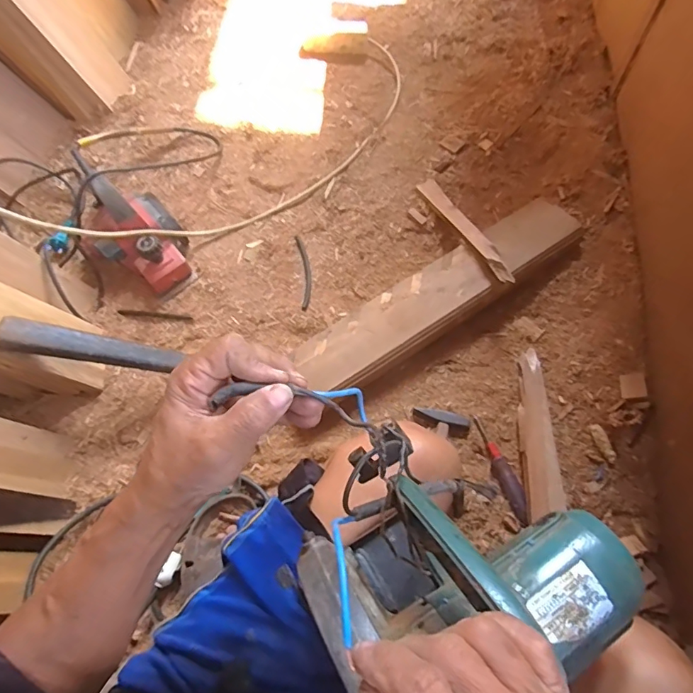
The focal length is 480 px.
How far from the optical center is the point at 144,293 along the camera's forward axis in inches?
35.96

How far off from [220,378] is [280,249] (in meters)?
0.650

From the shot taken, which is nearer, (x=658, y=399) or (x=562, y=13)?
(x=658, y=399)

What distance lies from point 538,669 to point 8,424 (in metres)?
0.758

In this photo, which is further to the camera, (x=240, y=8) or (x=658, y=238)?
(x=240, y=8)

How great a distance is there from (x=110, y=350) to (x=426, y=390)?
1.681 ft

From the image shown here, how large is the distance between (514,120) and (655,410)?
2.320 feet

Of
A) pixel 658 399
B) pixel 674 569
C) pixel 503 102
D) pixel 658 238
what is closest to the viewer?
pixel 674 569

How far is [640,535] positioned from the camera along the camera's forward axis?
691 mm

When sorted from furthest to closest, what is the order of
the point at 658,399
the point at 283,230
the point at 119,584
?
the point at 283,230, the point at 658,399, the point at 119,584

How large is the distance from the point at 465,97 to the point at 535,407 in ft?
2.659

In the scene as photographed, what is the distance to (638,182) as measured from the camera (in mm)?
889

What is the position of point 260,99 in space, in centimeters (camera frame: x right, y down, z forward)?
(-20.1, -58.0, 114.2)

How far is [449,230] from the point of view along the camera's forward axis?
0.961 m

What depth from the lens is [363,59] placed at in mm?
1223

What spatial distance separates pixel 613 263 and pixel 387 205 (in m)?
0.446

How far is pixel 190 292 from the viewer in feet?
2.993

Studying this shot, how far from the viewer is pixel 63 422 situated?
79.4 cm

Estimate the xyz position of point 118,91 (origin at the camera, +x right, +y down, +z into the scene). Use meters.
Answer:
(-0.513, -0.575, 1.107)

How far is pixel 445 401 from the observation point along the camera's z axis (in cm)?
81.1

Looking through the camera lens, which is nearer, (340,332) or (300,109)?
(340,332)

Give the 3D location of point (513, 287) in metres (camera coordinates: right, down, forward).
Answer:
(0.310, -0.109, 0.880)

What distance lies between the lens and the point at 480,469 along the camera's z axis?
30.09 inches
